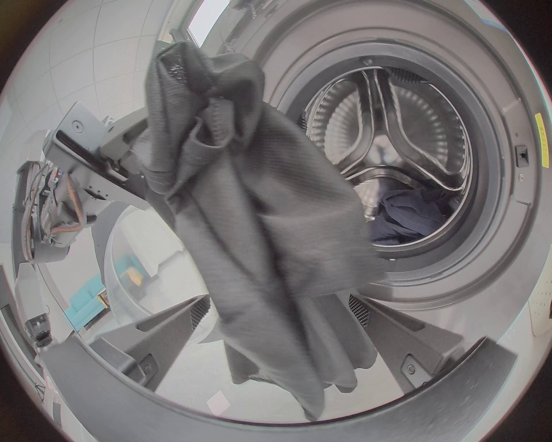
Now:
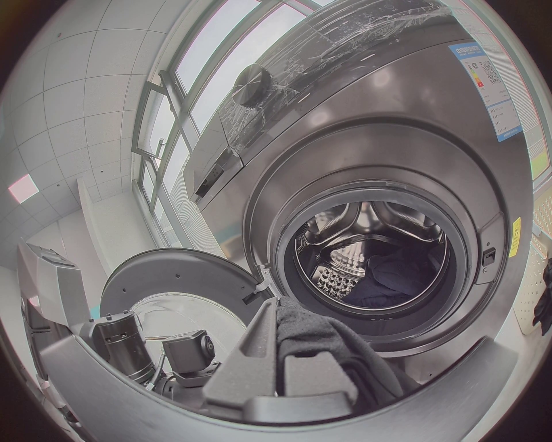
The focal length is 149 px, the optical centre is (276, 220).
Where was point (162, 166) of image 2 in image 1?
hidden
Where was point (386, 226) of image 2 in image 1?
[404, 160]
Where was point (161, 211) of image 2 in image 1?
hidden
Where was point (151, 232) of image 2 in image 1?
hidden
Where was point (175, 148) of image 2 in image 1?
hidden
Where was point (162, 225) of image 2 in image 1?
hidden
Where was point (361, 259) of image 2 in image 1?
[374, 202]
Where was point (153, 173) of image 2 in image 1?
hidden
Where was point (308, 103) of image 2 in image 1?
out of view
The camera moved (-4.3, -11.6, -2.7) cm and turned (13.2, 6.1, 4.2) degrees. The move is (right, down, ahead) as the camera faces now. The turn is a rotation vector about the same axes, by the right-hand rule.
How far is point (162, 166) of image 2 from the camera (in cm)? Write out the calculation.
Match in image 1: hidden, so can't triangulate
Depth ≈ 191.1 cm
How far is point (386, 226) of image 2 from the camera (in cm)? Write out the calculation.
Match in image 1: (404, 160)
Lens distortion: too large to triangulate
Depth ≈ 38.3 cm
